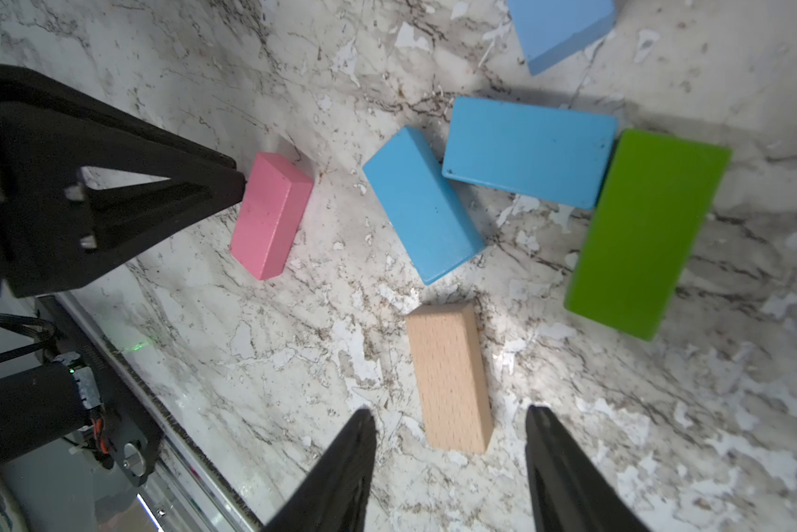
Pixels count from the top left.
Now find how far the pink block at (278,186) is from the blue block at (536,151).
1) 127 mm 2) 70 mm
1

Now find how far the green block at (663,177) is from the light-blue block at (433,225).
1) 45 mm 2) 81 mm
2

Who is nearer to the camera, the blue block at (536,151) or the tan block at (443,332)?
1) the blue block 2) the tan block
1

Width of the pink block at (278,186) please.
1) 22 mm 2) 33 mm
2

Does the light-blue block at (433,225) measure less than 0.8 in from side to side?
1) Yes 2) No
2

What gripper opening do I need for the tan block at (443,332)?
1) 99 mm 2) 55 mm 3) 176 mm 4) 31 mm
4

